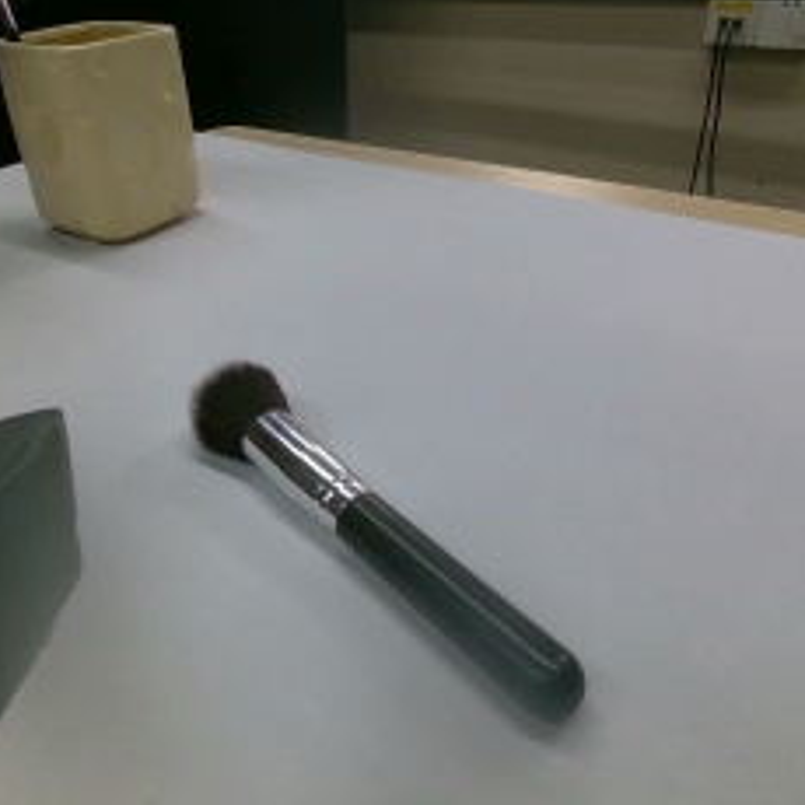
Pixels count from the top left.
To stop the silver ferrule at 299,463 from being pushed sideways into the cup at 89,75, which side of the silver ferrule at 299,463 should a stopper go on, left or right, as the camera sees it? left
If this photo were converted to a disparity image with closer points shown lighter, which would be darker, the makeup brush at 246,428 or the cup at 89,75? the cup
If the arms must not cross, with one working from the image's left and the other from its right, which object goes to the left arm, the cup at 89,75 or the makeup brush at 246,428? the cup
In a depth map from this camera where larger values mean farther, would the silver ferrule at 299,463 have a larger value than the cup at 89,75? no
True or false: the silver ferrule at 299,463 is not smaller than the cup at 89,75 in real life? false
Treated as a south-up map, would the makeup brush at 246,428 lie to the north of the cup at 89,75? yes
